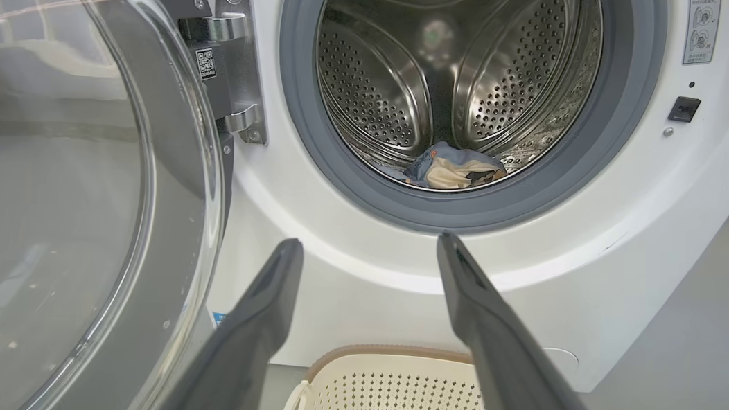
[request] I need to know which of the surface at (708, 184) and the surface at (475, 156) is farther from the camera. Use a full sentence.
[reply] Of the surface at (708, 184) and the surface at (475, 156), the one sitting further away is the surface at (475, 156).
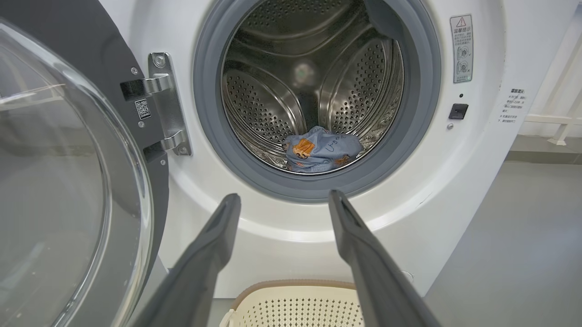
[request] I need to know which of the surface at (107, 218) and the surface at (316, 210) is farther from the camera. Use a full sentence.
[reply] Of the surface at (107, 218) and the surface at (316, 210), the one sitting further away is the surface at (316, 210).
